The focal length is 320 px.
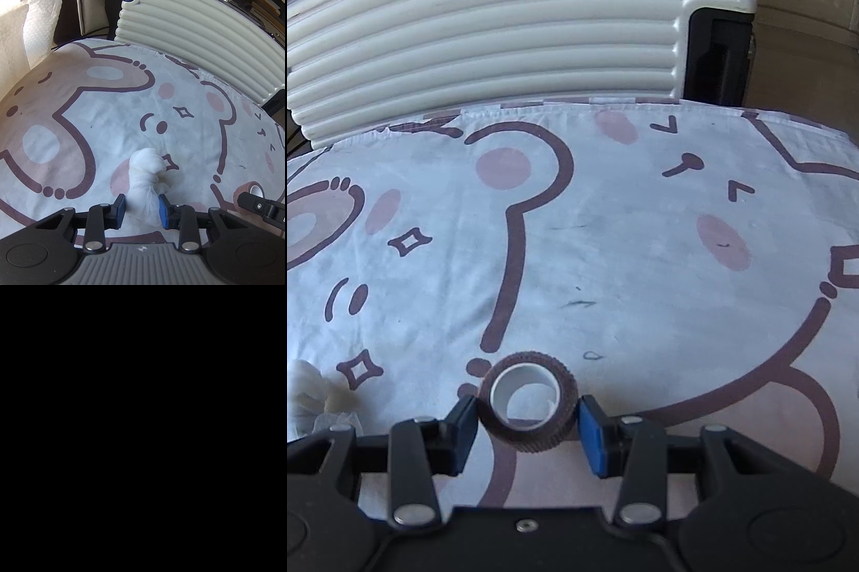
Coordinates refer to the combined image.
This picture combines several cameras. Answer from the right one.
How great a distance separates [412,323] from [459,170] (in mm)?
139

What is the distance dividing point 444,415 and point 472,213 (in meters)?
0.147

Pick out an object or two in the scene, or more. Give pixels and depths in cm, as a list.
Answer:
- gauze wad (303, 390): 14.9 cm
- cream ribbed suitcase (482, 39): 22.8 cm

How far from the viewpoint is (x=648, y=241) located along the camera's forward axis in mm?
216

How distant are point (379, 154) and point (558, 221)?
209 millimetres

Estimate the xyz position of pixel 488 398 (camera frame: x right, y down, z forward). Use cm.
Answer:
(-3.4, 4.7, 12.9)

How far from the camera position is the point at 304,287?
21.1cm

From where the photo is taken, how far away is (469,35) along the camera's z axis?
22.4 centimetres

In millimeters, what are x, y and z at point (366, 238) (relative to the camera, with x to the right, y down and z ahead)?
(-169, -41, 233)

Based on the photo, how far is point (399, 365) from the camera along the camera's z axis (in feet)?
0.605

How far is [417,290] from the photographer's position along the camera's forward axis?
0.692ft

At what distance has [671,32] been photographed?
225 mm

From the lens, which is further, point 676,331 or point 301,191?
point 301,191

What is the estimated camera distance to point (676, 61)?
25.3cm

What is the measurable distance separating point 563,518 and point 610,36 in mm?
327

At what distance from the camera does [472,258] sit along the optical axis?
221 millimetres
